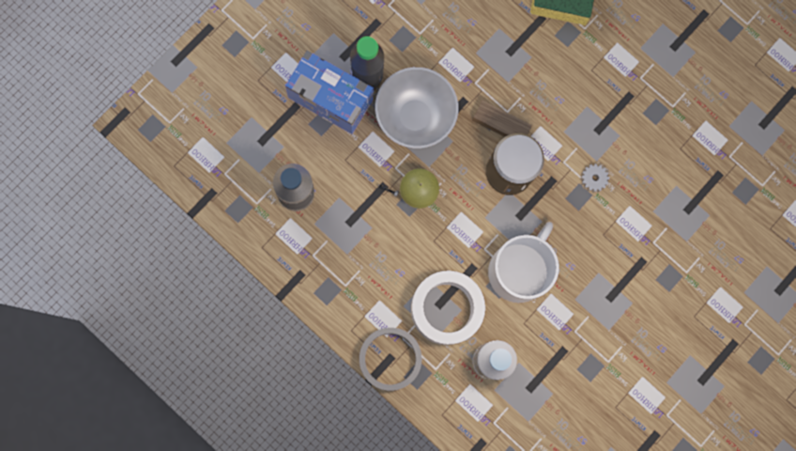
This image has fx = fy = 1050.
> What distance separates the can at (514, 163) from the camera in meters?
1.52 m.
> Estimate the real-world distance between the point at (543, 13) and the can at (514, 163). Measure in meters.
0.29 m.
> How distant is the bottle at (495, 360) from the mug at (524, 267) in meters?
0.19 m.
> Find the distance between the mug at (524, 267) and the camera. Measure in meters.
1.60 m.
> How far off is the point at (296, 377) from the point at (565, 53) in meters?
1.14 m.
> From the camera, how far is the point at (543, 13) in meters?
1.65 m.
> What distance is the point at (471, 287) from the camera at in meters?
1.55 m.
